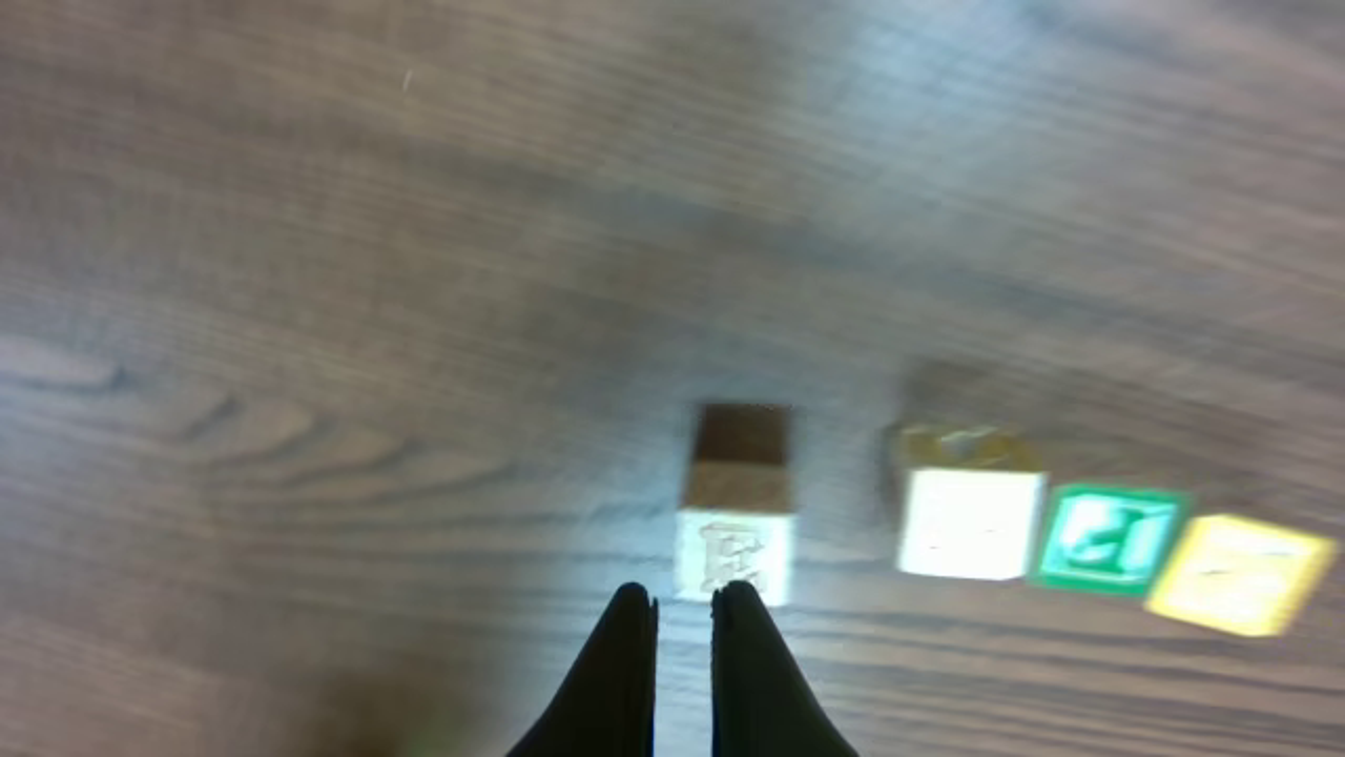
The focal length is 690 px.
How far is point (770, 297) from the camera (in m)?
0.188
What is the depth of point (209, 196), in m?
0.197
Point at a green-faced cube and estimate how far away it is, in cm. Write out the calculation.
Pixel: (1114, 526)
Opposite edges: (1045, 534), (1170, 545)
Span in pixels = sqrt((1170 - 1045)**2 + (545 - 534)**2) = 125 px
True span ~ 3.0 cm
Depth = focal length * true span / span in pixels = 690 * 3.0 / 125 = 16.6 cm
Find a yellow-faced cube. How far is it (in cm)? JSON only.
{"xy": [1245, 570], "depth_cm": 16.7}
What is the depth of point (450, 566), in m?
0.230
